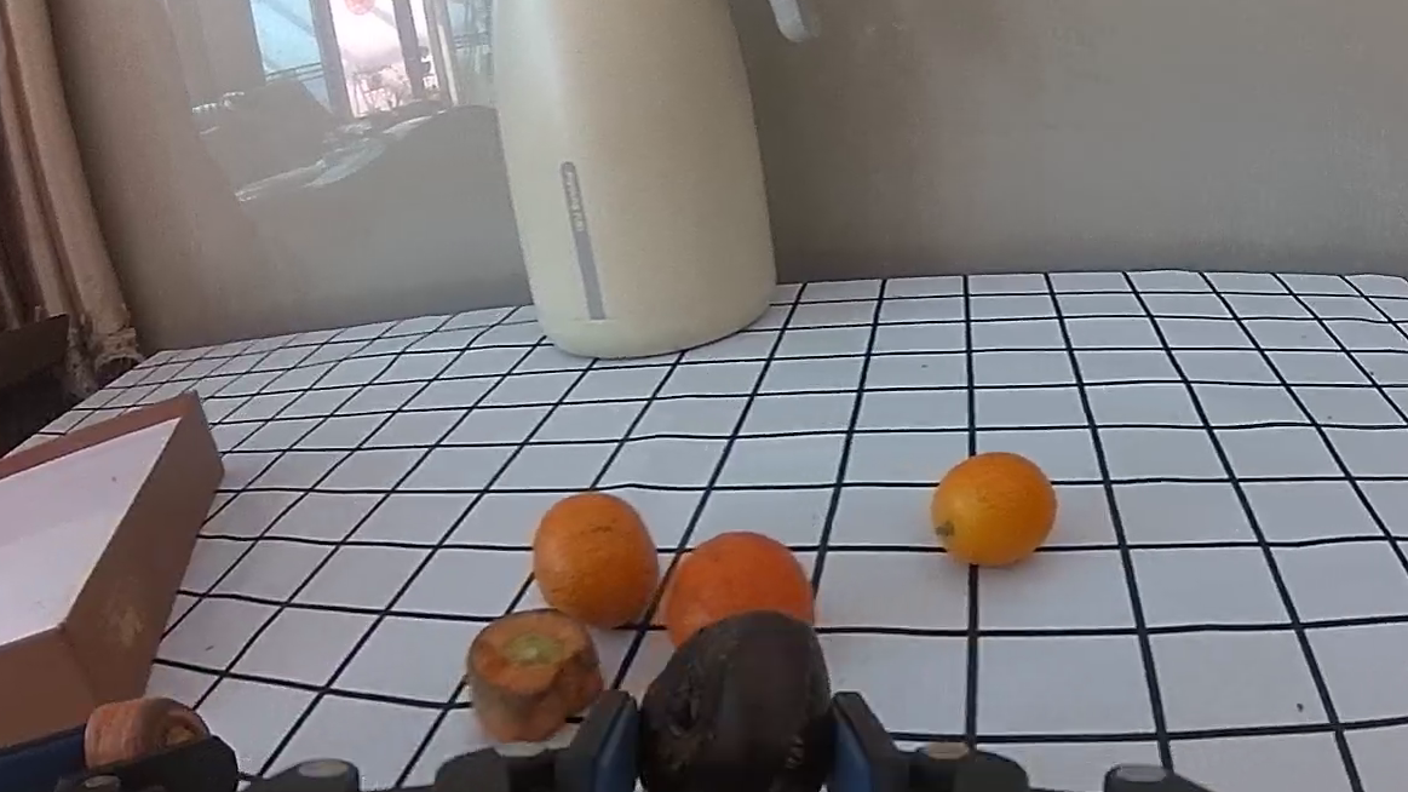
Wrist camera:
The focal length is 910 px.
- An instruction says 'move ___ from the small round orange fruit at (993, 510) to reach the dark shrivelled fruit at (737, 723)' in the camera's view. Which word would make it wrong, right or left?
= right
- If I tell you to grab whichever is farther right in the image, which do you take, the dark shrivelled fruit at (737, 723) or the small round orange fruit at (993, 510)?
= the small round orange fruit
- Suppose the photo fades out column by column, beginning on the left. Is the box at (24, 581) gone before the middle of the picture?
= yes
